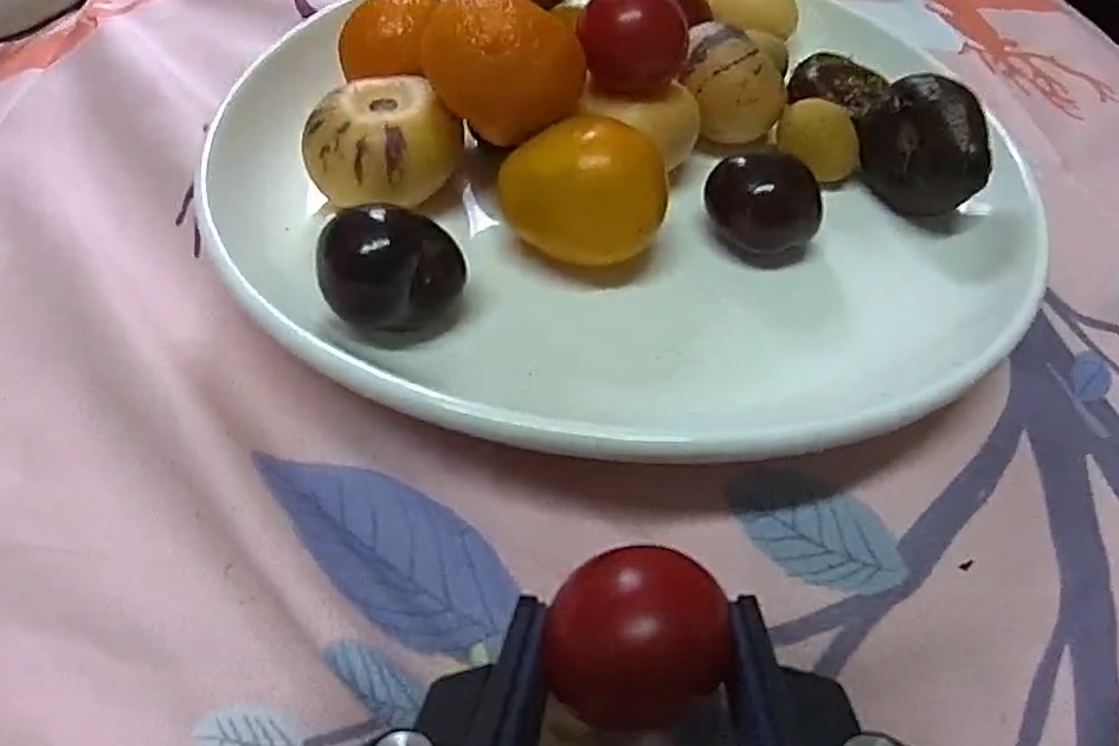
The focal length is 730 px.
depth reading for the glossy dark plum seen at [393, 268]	5.8 in
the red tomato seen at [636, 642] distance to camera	4.2 in
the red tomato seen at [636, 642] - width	1.1 in
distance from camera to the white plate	7.0 in
